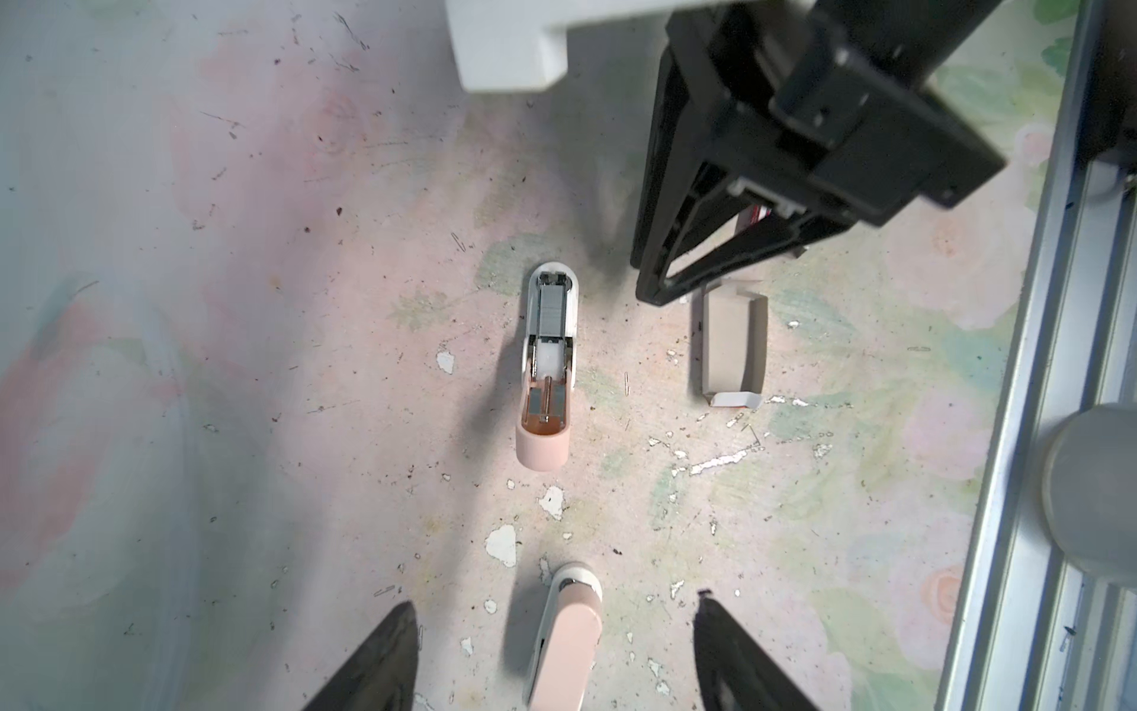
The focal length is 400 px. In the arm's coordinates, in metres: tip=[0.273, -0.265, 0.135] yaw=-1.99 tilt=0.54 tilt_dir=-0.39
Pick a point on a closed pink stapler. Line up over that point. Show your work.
Closed pink stapler: pixel (567, 641)
Going straight down, the gripper lands at: (553, 502)
Error right in the picture: about 0.007 m
Error up in the picture: about -0.052 m
Picture right, in the arm's axes = (cos(yaw), sin(yaw)) = (cos(-1.99), sin(-1.99)) = (-0.407, -0.913)
Picture up, in the arm's axes = (-sin(yaw), cos(yaw)) = (0.913, -0.407)
Move = error right * picture right + error up * picture up = 0.007 * (-0.407, -0.913) + (-0.052) * (0.913, -0.407) = (-0.050, 0.015) m
New position = tip + move = (0.273, -0.265) + (-0.050, 0.015) = (0.223, -0.250) m
Length of the move = sqrt((-0.050)^2 + 0.015^2) = 0.052 m
Lined up already (within 0.02 m)? 0.052 >= 0.02, so no
